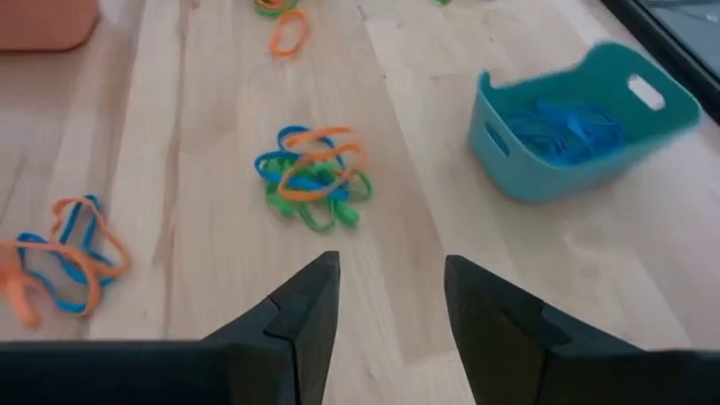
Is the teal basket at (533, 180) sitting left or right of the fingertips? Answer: right
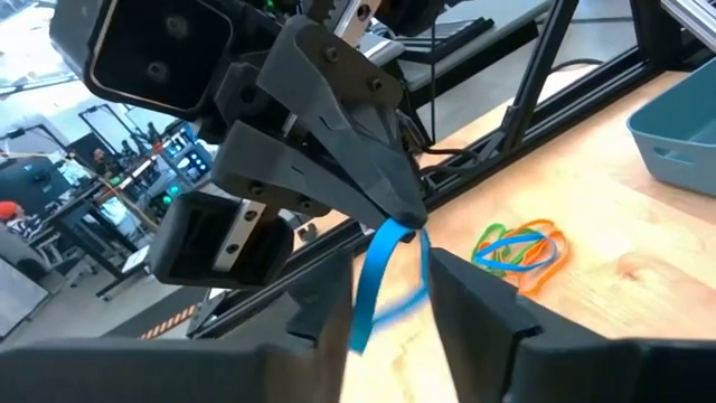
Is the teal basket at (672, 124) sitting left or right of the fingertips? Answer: right
